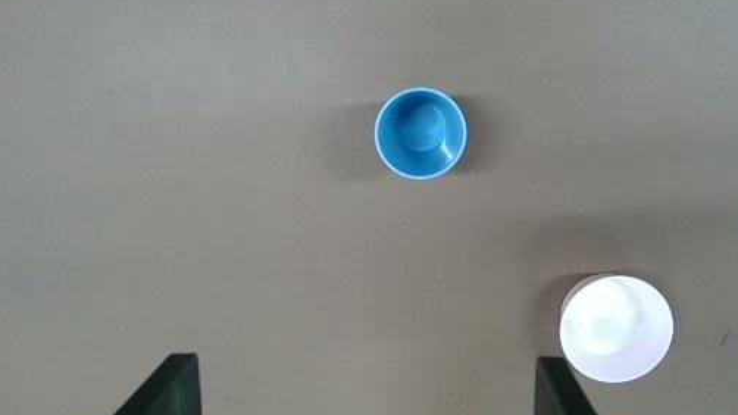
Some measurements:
(1) From this photo, how wide is the pink bowl?
1. 0.121 metres
2. 0.247 metres
Solution: 1
(2) How far is the pink bowl from where the picture was taken?
1. 0.295 metres
2. 0.629 metres
3. 0.202 metres
4. 0.431 metres
Solution: 2
